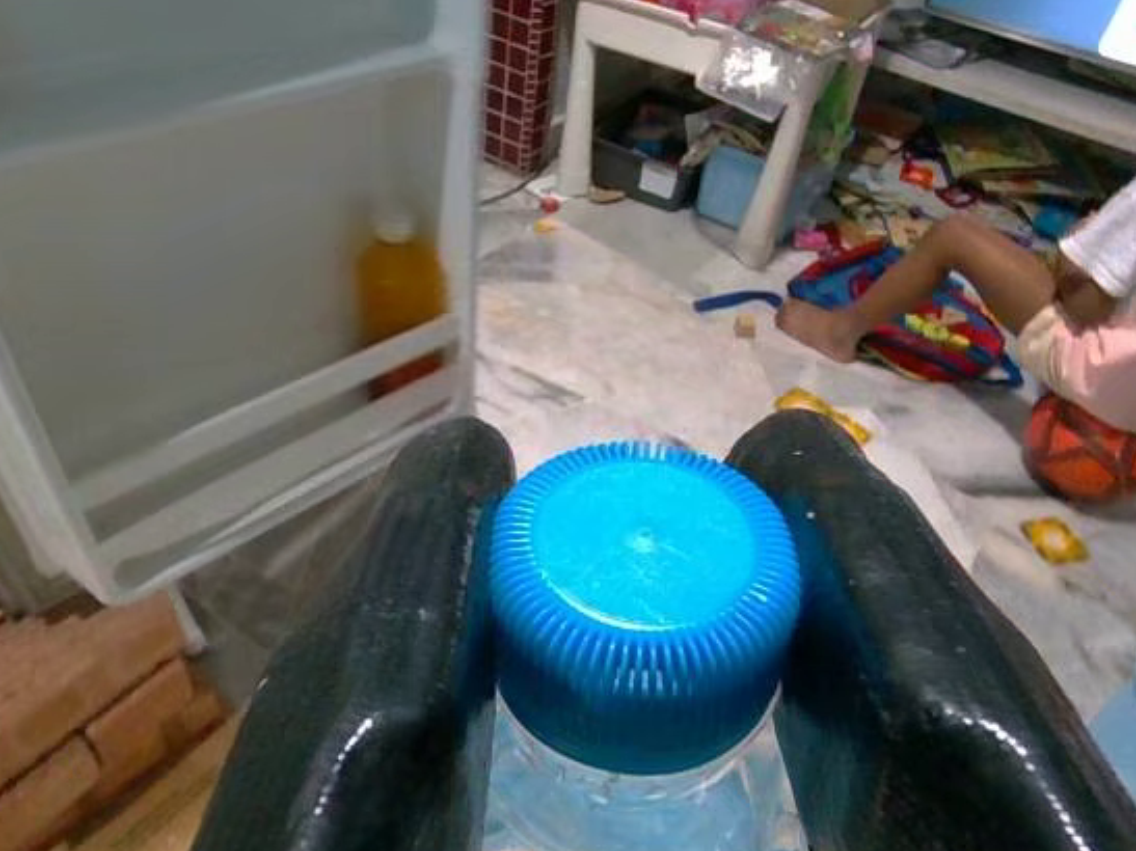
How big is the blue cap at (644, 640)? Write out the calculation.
True size ≈ 3.1 cm
Opposite edges: (644, 443), (644, 773)
Apparent size = 773 - 443 = 330 px
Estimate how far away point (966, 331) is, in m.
1.439
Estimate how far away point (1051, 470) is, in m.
1.179
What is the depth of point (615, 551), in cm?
7.3
